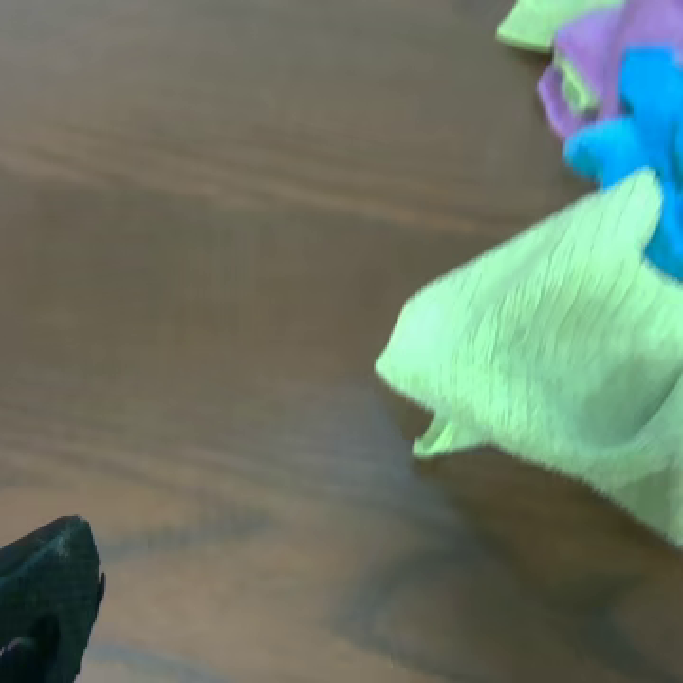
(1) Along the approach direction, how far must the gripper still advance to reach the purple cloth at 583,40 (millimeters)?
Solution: 400
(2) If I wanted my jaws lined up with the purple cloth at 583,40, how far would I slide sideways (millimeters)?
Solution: right: 134
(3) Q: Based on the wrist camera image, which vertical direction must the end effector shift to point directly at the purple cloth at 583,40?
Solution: up
